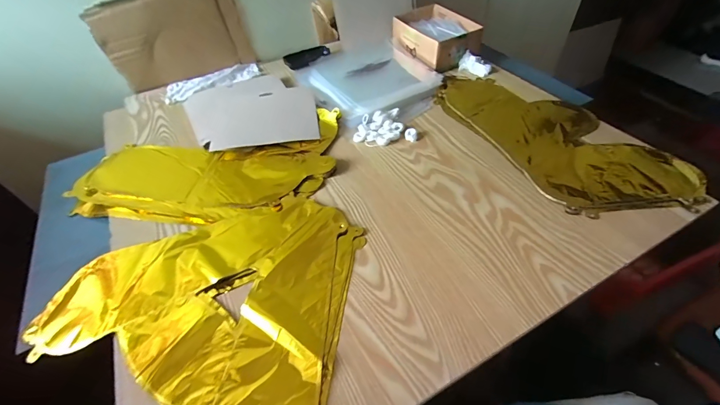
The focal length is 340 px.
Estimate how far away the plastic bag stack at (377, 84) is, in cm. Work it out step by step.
Endpoints: (294, 75), (442, 77)
Actual size: about 31.3 cm
Size in pixels = sqrt((442 - 294)^2 + (77 - 75)^2) = 148 px
Distance from the camera = focal length * actual size / size in pixels = 340 * 31.3 / 148 = 71.9 cm
